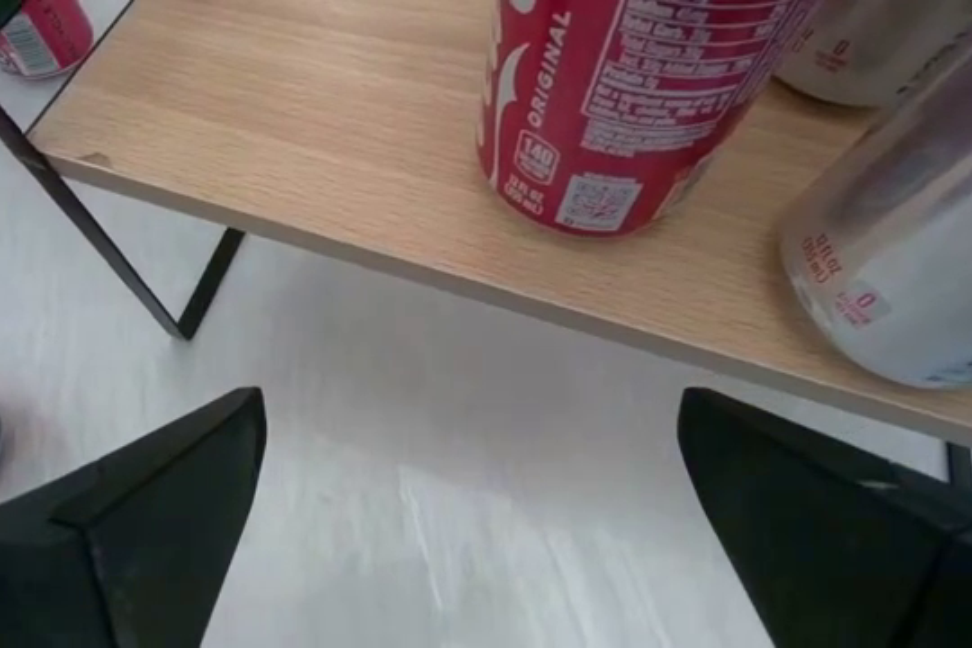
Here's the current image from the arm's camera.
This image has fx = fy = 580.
> If the camera rolled a full turn around its lens axis, which side of the image would the silver can at 890,227 be on, left or right?
right
> In Hebrew reading order, which of the red cola can at 627,80 or the silver can at 890,227 would be read first?
the silver can
> Would pulling the shelf board at 270,116 to the left bring it closer to the centre of the photo?
no
> When the shelf board at 270,116 is dragged toward the photo's centre, which side of it trails, right or left?
left
